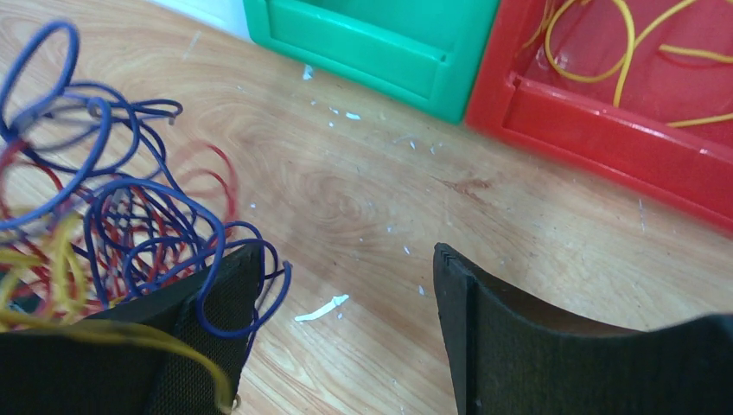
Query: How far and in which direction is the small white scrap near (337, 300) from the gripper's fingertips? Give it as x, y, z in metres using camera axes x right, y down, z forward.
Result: (-0.008, 0.031, 0.049)
